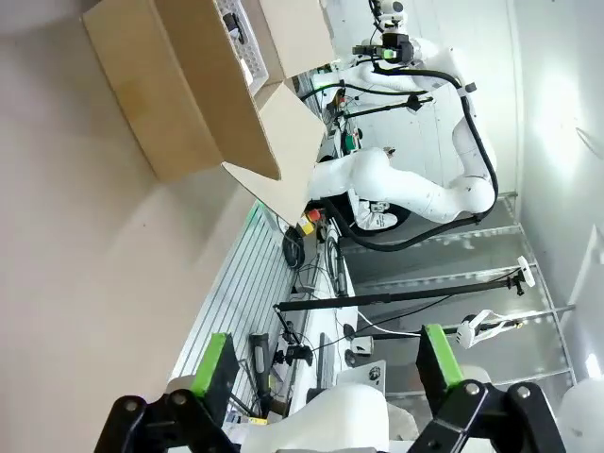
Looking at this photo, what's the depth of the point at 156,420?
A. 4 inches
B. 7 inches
A
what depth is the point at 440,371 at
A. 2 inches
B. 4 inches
B
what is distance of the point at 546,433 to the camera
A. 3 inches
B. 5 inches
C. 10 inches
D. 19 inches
A
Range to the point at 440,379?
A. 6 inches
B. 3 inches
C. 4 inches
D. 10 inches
C
